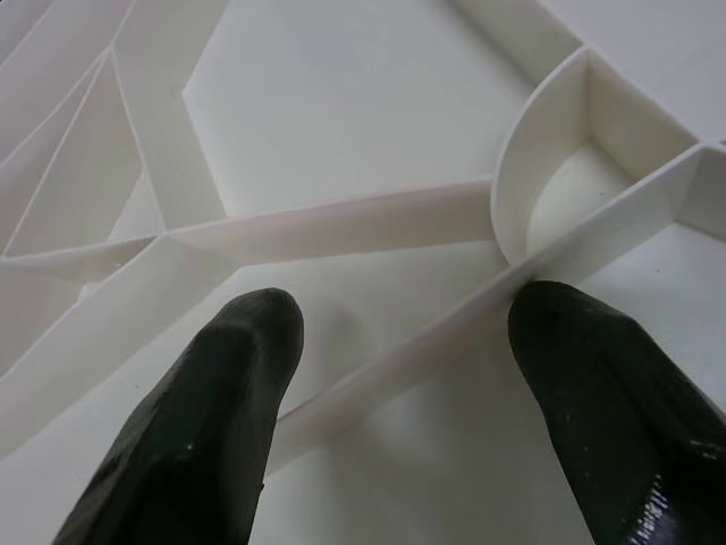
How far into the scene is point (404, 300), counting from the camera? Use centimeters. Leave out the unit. 12.2
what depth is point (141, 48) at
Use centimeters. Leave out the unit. 18.2
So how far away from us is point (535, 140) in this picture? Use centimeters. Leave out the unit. 10.1
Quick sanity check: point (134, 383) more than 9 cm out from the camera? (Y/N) Y
